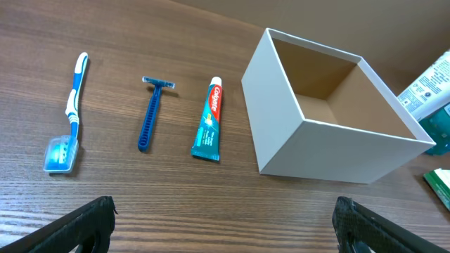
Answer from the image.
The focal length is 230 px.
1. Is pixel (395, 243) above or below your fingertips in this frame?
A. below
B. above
A
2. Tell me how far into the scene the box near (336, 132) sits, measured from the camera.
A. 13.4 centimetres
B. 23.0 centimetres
B
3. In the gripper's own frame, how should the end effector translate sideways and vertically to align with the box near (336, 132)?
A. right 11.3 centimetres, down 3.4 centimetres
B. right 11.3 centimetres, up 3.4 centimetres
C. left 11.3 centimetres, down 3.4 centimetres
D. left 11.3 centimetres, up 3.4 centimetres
A
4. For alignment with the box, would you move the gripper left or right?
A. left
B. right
B
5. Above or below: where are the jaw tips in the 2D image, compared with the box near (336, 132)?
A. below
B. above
A
